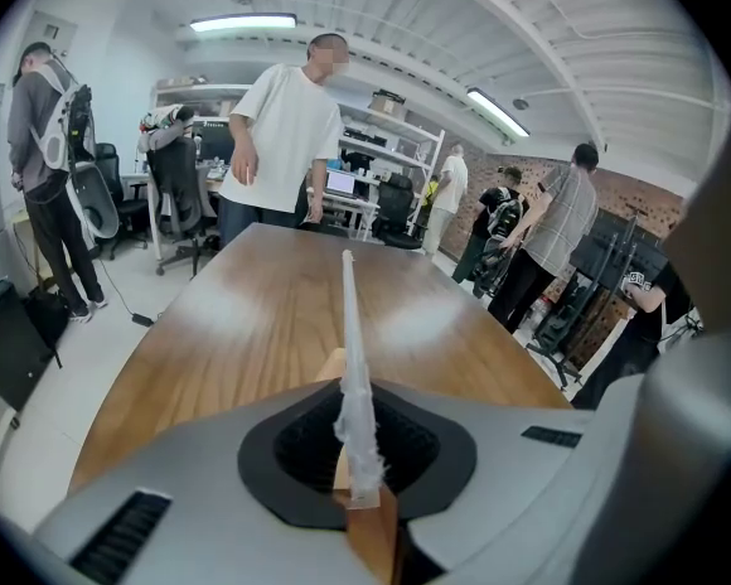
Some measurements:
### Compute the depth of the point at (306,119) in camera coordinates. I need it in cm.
62.3 cm

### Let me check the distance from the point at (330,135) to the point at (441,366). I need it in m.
1.052 m

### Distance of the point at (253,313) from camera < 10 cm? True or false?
false

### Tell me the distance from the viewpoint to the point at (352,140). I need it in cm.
197.0 cm

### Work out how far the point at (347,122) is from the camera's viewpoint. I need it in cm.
206.1 cm

